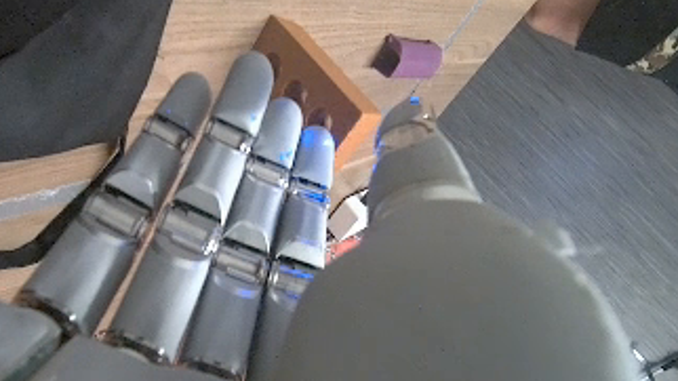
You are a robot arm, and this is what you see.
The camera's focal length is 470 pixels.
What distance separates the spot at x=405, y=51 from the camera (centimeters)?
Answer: Approx. 53.7 centimeters
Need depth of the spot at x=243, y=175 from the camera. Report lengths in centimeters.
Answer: Approx. 11.7 centimeters
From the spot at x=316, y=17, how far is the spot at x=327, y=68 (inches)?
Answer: Approx. 2.7 inches
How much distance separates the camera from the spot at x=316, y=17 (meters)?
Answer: Approx. 0.403 meters
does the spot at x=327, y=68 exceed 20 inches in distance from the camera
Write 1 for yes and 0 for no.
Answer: 0
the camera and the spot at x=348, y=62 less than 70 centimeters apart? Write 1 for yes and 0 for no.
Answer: 1
